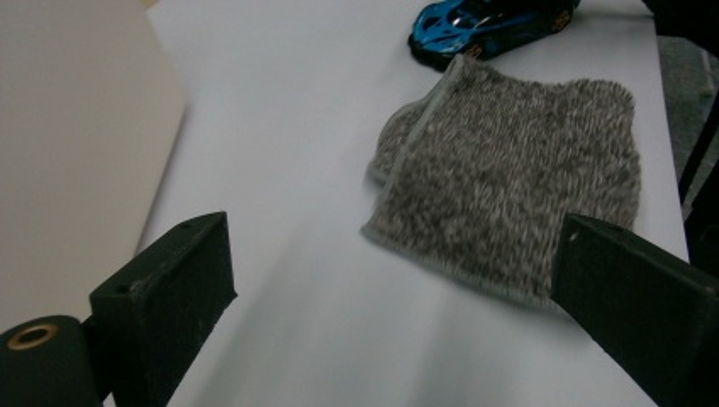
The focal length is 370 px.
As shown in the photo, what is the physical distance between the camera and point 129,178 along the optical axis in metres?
0.215

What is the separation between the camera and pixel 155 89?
0.246m

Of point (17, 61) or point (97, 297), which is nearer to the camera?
point (97, 297)

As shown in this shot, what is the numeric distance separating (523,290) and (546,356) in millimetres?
31

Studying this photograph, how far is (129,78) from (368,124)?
0.155m

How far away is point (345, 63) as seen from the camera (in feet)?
1.049

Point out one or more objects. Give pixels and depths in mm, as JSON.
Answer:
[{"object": "towel", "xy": [516, 178], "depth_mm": 205}, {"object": "car", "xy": [484, 26], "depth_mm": 291}]

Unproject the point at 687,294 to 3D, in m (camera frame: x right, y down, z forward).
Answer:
(0.057, 0.016, 0.063)

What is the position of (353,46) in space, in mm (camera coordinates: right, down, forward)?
(-6, -143, 333)

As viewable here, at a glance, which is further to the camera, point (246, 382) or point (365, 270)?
point (365, 270)

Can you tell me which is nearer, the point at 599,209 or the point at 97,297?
the point at 97,297

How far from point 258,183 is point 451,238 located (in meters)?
0.132

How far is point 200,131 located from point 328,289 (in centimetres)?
17.0

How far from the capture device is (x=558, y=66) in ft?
0.954

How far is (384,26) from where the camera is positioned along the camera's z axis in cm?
34.9

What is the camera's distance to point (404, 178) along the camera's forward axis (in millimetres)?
214

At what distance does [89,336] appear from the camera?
61 millimetres

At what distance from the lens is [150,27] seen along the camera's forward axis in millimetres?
244
